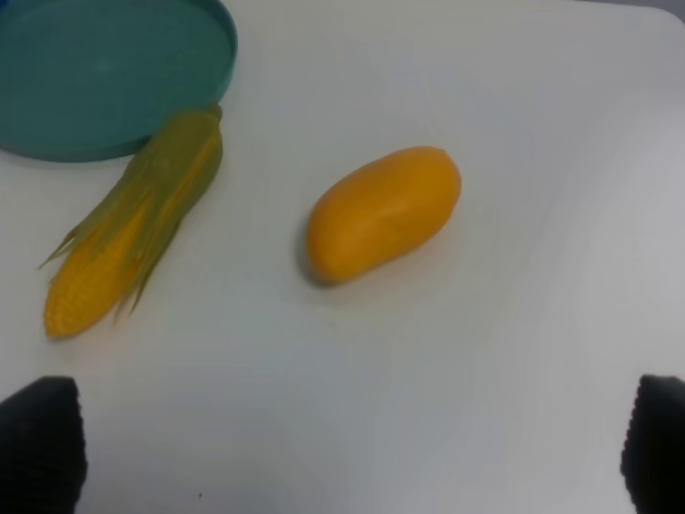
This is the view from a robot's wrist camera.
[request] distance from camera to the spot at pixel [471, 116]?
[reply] 541 millimetres
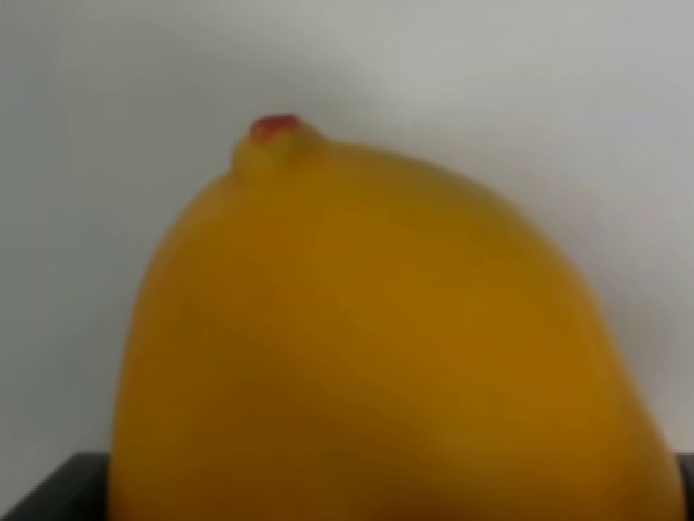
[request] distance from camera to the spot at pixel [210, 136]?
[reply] 171 millimetres
